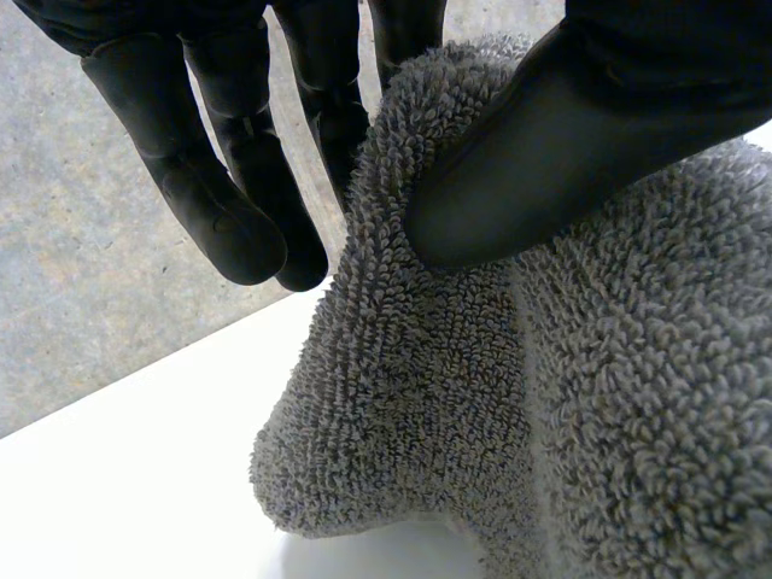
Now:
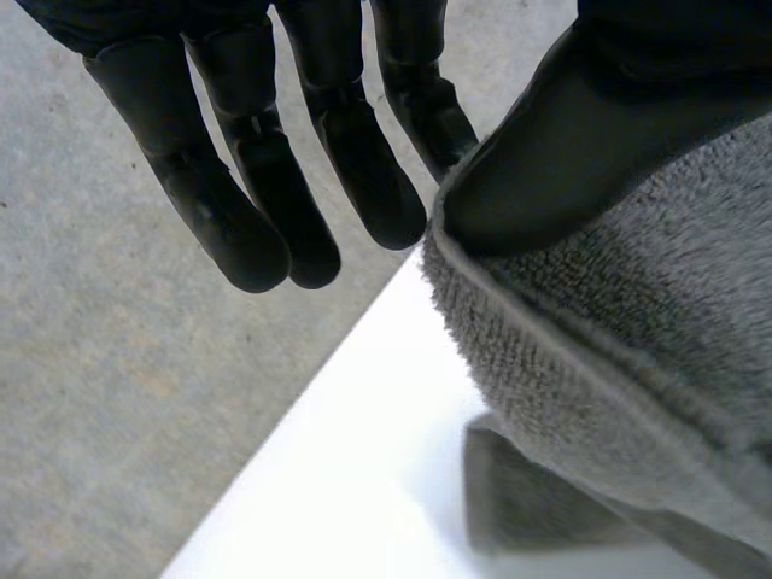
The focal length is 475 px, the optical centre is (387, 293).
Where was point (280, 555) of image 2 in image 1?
[72, 458]
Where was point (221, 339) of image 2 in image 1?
[138, 257]
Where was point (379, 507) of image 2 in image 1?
[182, 432]
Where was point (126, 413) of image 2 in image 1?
[11, 282]
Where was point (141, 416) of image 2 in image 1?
[25, 292]
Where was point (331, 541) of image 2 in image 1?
[123, 452]
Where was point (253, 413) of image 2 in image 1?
[135, 341]
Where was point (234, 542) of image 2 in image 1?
[43, 443]
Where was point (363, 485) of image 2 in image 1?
[182, 415]
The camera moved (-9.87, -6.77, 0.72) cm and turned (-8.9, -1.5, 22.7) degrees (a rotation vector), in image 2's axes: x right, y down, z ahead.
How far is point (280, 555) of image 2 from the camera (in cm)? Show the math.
In image 1: (72, 458)
Lens distortion: small
Corrected for the turn = (72, 458) rotated by (8.9, 1.5, -22.7) degrees = (174, 476)
Disparity in x = 174 - 280 = -106 px
Pixels from centre = 174 - 387 = -213 px
Depth = (focal length * move right - pixels from centre * move ahead) / disparity = (475 * (-9.87) - (-213) * 0.72) / (-106) = (-4688.25 - (-153.36)) / (-106) = -4534.89 / (-106) = 42.8 cm
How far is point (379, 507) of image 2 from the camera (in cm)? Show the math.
In image 1: (182, 432)
Lens distortion: small
Corrected for the turn = (182, 432) rotated by (8.9, 1.5, -22.7) degrees = (256, 417)
Disparity in x = 256 - 379 = -123 px
Pixels from centre = 256 - 387 = -131 px
Depth = (focal length * move right - pixels from centre * move ahead) / disparity = (475 * (-9.87) - (-131) * 0.72) / (-123) = (-4688.25 - (-94.32)) / (-123) = -4593.93 / (-123) = 37.3 cm
